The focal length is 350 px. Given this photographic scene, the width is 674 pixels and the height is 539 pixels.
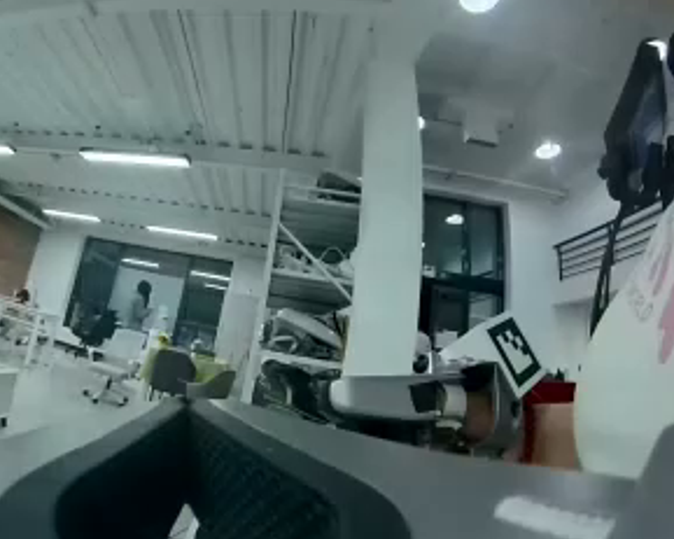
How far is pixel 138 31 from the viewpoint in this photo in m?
1.81

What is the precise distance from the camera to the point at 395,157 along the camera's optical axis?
182.1 cm

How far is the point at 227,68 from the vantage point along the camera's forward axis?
89.76 inches

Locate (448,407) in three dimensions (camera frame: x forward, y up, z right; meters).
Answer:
(0.272, -0.099, 0.086)

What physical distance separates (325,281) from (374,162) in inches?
25.72

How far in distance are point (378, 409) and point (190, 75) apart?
110.94 inches

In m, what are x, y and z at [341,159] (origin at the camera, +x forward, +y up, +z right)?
(3.526, 1.071, 0.082)

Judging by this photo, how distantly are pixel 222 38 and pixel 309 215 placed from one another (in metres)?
1.32

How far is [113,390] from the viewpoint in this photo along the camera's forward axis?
11.874 ft

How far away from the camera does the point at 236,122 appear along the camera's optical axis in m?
2.94

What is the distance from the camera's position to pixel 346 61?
227.5cm

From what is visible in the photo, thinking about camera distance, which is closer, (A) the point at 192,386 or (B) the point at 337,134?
(A) the point at 192,386

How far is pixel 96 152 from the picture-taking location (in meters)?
2.76

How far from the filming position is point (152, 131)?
3.04 metres

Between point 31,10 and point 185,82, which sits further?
point 185,82

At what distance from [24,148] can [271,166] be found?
2.99 m

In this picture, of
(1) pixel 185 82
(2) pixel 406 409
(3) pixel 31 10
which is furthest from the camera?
(1) pixel 185 82

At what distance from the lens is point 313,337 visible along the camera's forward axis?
2002 mm

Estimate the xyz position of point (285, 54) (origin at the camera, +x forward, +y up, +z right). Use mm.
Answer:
(2185, 1453, -252)

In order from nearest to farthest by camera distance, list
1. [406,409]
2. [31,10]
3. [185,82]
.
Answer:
[406,409]
[31,10]
[185,82]

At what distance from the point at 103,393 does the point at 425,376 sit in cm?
420.6

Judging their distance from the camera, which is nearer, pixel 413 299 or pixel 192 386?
pixel 413 299

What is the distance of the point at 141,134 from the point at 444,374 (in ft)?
12.36
